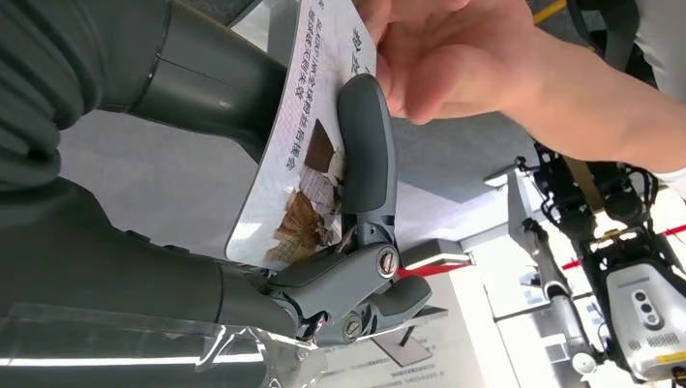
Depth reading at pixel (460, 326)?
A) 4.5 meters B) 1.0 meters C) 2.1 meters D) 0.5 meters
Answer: A
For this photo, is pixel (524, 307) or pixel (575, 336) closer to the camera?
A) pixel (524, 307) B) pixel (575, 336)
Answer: B
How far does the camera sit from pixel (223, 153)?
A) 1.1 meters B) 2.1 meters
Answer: B
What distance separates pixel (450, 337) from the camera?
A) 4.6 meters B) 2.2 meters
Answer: A
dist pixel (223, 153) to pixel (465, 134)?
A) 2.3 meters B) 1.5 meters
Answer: B
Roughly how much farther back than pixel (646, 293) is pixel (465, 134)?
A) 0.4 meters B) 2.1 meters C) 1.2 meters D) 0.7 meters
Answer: C
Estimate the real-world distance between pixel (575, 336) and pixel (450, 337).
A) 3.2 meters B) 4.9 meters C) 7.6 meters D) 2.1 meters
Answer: A
